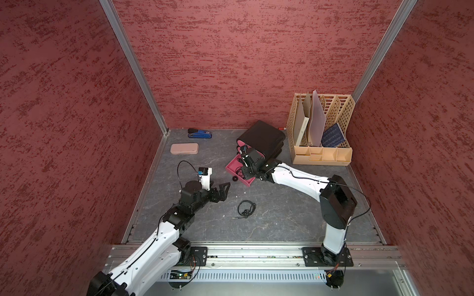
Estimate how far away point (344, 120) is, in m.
1.09
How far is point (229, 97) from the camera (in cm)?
106.6
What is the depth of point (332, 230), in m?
0.57
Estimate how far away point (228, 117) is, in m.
1.19
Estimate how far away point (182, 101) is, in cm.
109.8
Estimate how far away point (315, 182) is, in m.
0.52
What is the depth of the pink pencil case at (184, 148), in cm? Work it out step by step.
Actual span ≈ 17.3 cm
Edge pixels: (170, 148), (198, 148)
Apparent span = 198 − 170 = 28 px
Focal length ≈ 180 px
Depth = focal length × actual span ÷ apparent span = 180 × 17.3 ÷ 28 = 111.2 cm
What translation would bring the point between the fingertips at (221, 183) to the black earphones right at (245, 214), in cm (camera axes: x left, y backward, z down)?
-11.0, -5.6, 16.3
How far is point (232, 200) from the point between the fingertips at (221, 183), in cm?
16.0
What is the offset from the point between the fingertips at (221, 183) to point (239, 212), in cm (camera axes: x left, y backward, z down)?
-8.1, -6.9, 15.6
